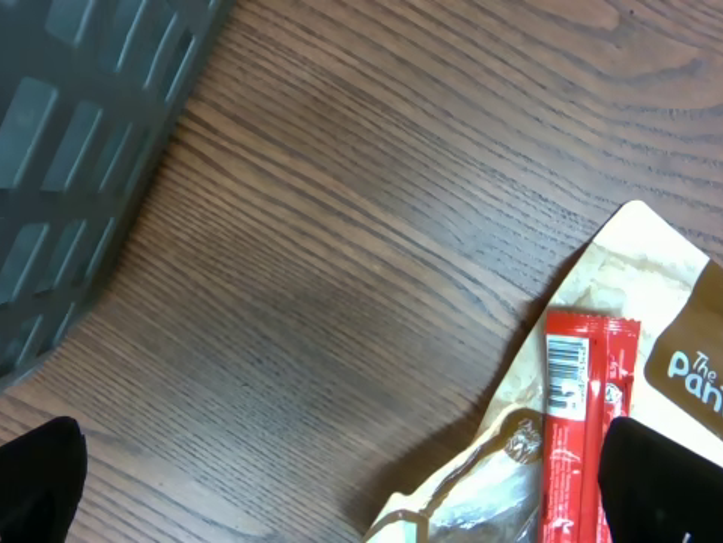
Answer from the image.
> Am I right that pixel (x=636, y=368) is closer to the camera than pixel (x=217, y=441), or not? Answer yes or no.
yes
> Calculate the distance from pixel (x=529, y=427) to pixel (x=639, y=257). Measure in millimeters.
88
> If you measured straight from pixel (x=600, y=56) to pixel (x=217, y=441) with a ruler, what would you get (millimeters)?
248
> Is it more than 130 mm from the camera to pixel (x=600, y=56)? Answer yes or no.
yes
